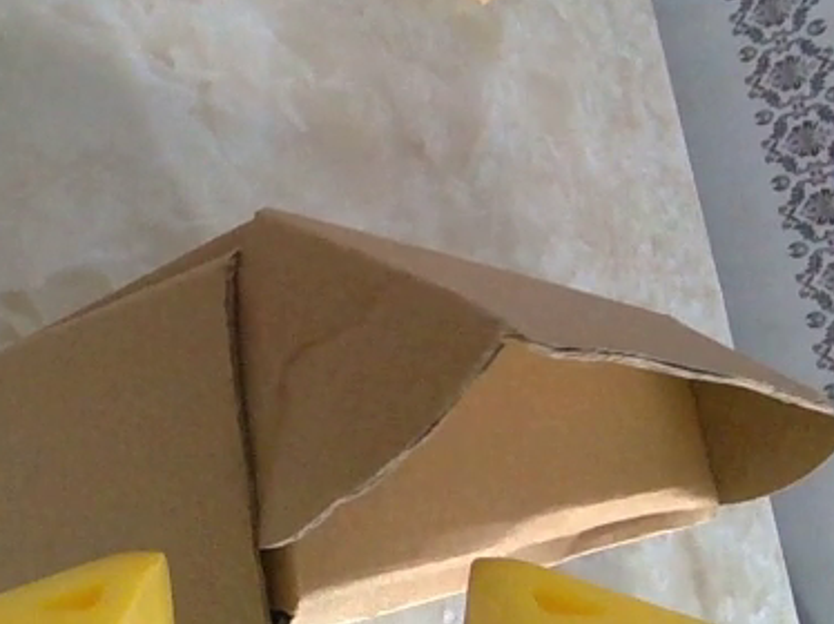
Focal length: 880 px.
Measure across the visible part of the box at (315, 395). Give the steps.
Physical size ≈ 6.1 cm
Endpoints: (263, 213), (377, 613)
Size in pixels = sqrt((377 - 263)^2 + (613 - 213)^2) = 416 px
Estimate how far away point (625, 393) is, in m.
0.190
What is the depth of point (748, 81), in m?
0.763
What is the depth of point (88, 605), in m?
0.079
